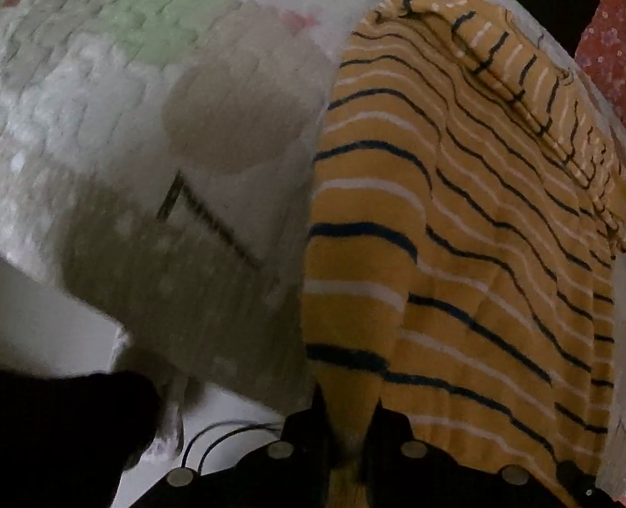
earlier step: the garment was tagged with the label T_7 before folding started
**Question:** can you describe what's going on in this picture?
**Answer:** a mustard yellow top with navy and white stripes is spread over a pale quilted cover, and the black gripper at the bottom is at its near edge. there's a dark shape in the lower left corner and a bit of red patterned fabric at the upper right. the scene is pretty dim.

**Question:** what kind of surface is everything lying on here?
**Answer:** a pale quilted cover, probably on a bed

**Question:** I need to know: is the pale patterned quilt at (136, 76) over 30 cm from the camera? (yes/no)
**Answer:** No.

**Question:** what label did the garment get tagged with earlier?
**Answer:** T_7

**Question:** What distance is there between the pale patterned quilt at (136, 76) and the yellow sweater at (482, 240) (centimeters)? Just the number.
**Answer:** 23.4

